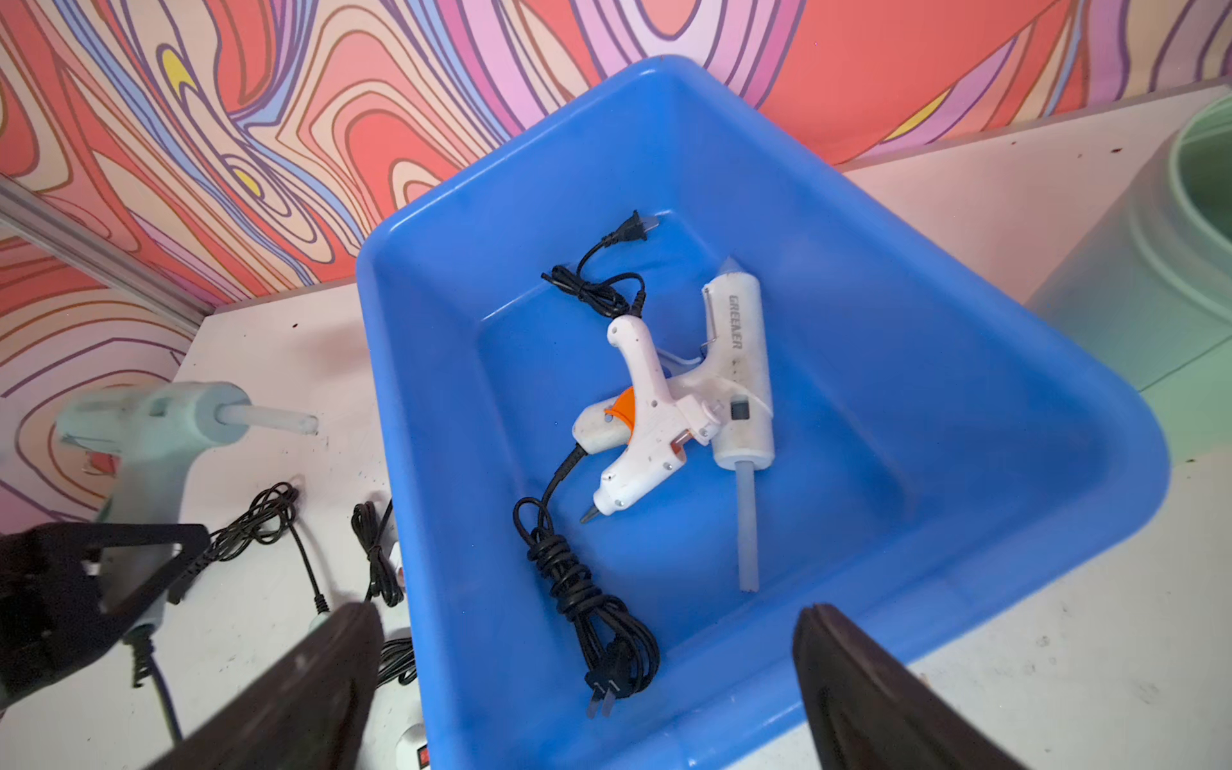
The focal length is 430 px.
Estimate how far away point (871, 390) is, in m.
0.281
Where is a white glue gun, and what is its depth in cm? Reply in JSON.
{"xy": [712, 405], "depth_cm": 29.6}
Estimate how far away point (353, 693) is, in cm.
7.7
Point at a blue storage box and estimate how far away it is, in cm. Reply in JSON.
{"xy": [973, 458], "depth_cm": 22.5}
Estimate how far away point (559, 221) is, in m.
0.417
